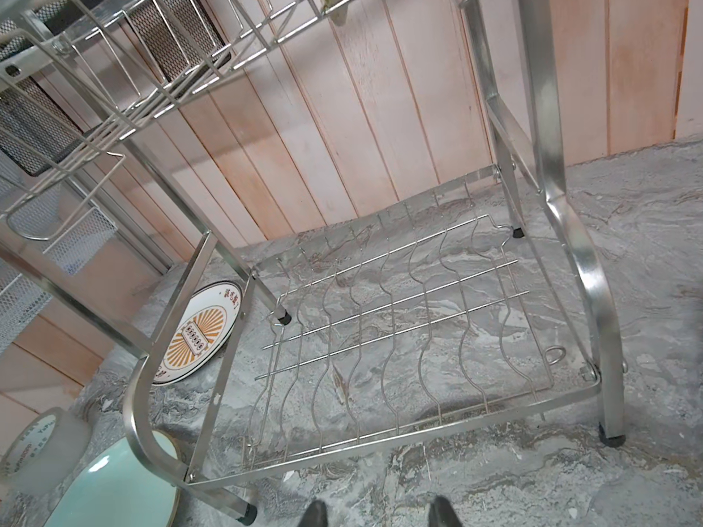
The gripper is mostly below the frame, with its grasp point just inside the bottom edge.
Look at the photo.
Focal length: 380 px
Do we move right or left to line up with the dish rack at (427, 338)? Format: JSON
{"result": "right"}
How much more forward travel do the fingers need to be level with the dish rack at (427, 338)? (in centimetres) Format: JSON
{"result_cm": 27}
